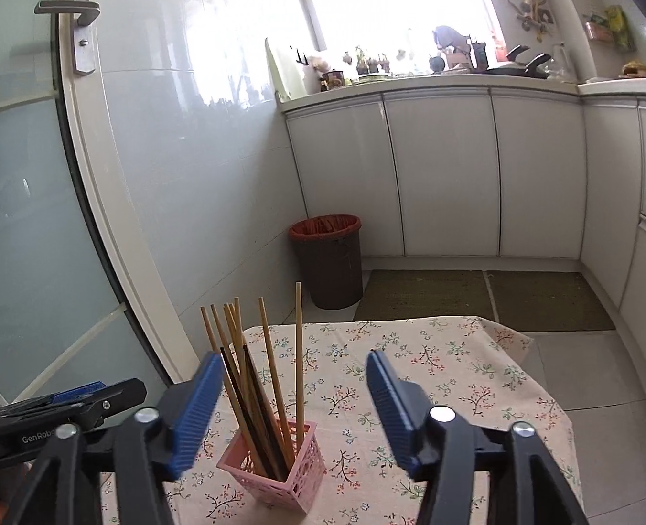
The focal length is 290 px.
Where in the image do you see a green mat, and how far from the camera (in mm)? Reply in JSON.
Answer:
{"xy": [482, 298], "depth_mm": 954}

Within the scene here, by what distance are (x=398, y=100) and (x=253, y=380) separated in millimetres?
1016

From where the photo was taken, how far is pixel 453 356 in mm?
414

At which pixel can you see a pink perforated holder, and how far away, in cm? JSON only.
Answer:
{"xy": [301, 477], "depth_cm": 22.2}

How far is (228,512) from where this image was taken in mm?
235

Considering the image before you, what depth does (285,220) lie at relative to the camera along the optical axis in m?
1.09

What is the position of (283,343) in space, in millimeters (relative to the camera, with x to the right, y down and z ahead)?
(-73, 149, 529)

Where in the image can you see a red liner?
[326,226]

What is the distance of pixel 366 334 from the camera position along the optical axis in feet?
1.63

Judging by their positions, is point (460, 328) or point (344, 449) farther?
point (460, 328)

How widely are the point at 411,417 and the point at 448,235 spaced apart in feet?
3.69

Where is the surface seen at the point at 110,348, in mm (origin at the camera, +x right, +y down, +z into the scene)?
(-323, 127, 351)

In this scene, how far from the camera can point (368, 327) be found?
513 mm

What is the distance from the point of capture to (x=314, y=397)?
0.40m

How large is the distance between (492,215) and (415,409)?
44.05 inches

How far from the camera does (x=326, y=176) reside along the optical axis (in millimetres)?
1150

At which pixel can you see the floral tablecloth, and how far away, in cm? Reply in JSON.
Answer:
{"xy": [444, 375], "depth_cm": 38.7}

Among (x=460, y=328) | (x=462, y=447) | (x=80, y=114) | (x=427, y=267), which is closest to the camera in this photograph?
(x=462, y=447)

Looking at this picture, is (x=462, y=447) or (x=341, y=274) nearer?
(x=462, y=447)

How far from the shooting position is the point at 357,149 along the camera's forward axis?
1057 millimetres

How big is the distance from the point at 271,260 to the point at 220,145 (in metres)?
0.42
